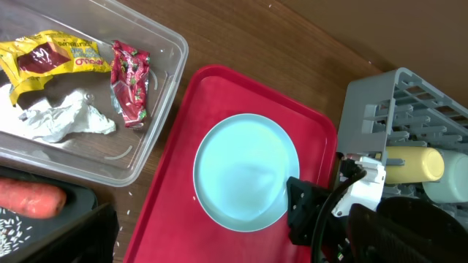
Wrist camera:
Projected onto the approach axis, the distance from the fingertips to the red wrapper at (x=130, y=63) comes to 27 cm.
Compared with the fingertips, the red wrapper at (x=130, y=63) sits off to the side by 14 cm to the left.
Relative to where the jaws point in the wrist view, the yellow wrapper at (x=46, y=54) is 3 cm up.
The move that takes the tool tip to the red serving tray at (x=178, y=237), in its own frame, is 8 cm to the left, 22 cm down and 17 cm forward.
Along the tool axis, the yellow wrapper at (x=46, y=54) sits beyond the tool tip by 21 cm.
The white tissue wad at (x=75, y=117) appears at a camera distance of 30 cm.
Compared with the jaws, the white tissue wad at (x=75, y=117) is off to the left.
